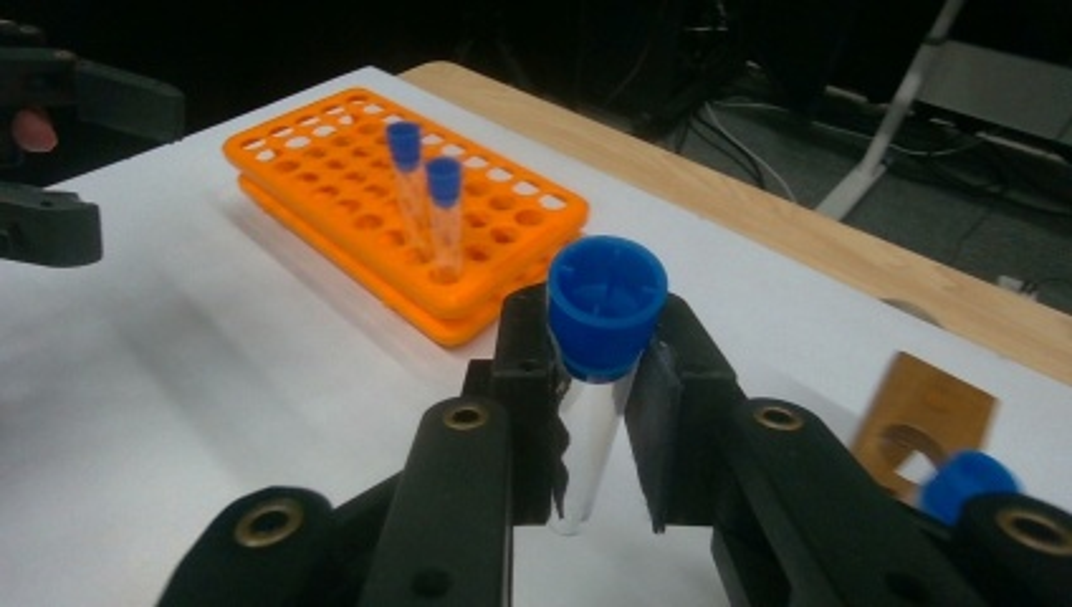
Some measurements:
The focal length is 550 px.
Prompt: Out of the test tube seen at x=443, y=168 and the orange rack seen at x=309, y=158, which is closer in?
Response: The test tube

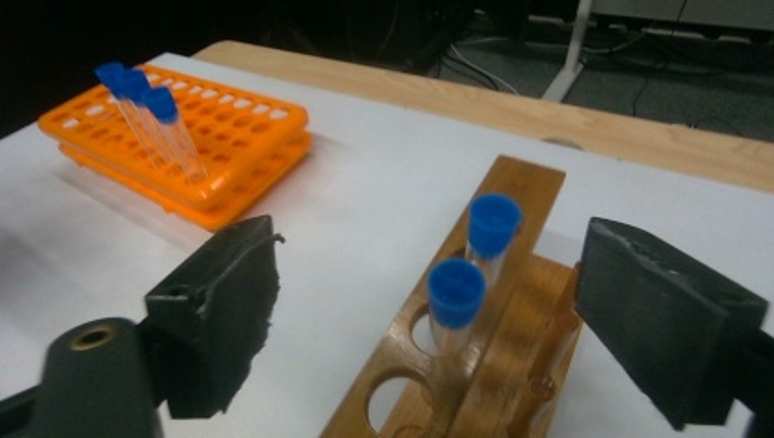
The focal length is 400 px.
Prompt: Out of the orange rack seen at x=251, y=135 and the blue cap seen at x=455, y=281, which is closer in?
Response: The blue cap

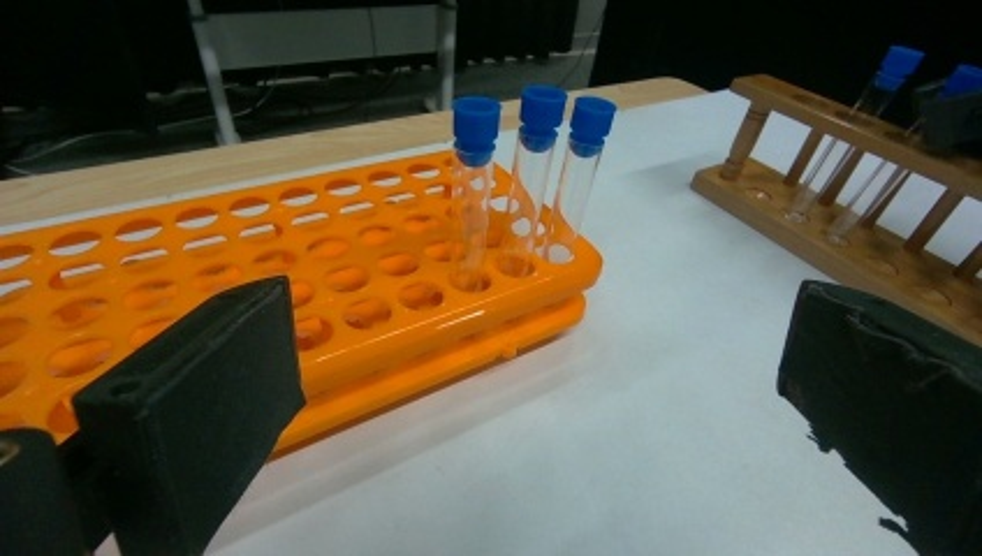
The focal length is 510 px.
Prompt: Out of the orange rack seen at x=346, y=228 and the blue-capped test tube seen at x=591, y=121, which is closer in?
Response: The blue-capped test tube

